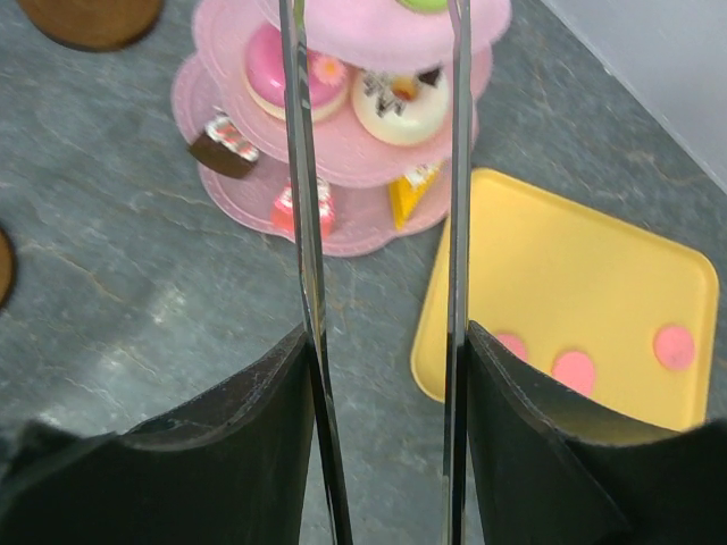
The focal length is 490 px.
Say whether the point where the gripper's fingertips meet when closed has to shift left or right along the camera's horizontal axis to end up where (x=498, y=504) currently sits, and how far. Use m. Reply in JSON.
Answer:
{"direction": "right", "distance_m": 0.018}

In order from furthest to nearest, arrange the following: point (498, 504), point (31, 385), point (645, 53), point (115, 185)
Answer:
point (645, 53), point (115, 185), point (31, 385), point (498, 504)

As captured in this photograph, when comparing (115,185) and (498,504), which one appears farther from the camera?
(115,185)

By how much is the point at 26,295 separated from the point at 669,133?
0.641 meters

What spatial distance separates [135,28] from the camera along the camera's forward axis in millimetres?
425

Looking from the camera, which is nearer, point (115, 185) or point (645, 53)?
point (115, 185)

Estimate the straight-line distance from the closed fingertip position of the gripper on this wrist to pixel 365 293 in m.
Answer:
0.281

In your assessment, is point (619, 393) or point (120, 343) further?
point (619, 393)

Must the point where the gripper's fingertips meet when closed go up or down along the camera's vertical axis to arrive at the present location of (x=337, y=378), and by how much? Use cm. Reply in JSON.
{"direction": "down", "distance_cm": 7.1}

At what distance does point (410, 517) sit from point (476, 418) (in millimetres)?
334

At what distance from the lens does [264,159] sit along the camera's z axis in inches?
16.67

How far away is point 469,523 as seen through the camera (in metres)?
0.410

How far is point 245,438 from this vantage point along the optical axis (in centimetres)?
7.5

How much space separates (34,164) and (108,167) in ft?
0.172

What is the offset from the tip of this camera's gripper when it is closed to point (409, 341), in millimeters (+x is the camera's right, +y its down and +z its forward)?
(33, 42, 280)

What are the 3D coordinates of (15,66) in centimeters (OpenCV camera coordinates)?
(-27.8, -16.6, 40.9)

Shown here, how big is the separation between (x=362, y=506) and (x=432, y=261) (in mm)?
217

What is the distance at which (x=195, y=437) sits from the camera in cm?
6.9

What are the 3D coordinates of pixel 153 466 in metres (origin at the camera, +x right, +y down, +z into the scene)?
(-0.020, 0.019, 0.049)

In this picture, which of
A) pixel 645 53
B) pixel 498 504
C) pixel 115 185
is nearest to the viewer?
pixel 498 504

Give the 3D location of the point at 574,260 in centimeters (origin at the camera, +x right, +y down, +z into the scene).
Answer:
(20.9, -1.2, 47.1)

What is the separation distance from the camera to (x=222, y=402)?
8.8 cm

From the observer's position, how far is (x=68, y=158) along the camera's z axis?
40.4cm

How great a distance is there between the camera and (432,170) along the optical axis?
41.5cm

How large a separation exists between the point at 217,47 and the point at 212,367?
0.770ft

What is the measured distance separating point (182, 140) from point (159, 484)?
41.7cm

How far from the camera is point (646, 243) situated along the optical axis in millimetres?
491
